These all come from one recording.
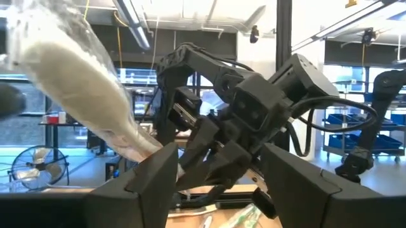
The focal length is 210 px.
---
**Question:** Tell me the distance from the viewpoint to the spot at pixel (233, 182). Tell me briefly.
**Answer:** Maybe 0.23 metres.

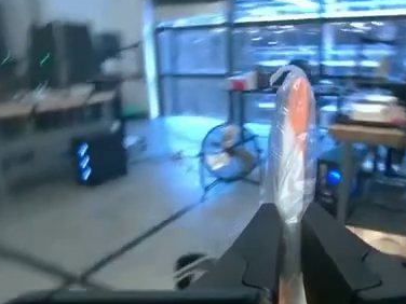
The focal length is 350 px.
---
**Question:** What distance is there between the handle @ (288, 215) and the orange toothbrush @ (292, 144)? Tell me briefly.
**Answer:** Best guess: 0.02 metres.

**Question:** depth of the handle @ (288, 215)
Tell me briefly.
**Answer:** 0.09 metres or so.

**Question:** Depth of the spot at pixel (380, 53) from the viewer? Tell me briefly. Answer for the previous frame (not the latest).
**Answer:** That's 4.56 metres.

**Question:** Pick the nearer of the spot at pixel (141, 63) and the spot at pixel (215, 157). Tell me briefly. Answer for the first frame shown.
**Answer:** The closer one is the spot at pixel (215, 157).

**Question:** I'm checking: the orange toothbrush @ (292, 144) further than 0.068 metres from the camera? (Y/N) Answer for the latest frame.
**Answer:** Y

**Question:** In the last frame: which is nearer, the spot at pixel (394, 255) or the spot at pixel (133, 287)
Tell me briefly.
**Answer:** It's the spot at pixel (394, 255).

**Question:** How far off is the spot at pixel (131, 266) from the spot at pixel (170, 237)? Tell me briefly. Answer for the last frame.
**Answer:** Around 0.39 metres.

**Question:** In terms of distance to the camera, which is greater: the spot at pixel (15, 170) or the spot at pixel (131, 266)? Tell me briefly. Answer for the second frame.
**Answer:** The spot at pixel (15, 170) is the more distant one.

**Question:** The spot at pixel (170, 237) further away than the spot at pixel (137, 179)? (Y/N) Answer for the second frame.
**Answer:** N

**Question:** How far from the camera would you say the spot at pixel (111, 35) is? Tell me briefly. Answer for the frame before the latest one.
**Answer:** It's 4.23 metres away.

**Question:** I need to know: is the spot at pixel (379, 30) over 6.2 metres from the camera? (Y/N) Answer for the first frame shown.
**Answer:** N

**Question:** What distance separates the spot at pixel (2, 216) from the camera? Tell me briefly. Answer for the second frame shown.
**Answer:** Approximately 3.27 metres.

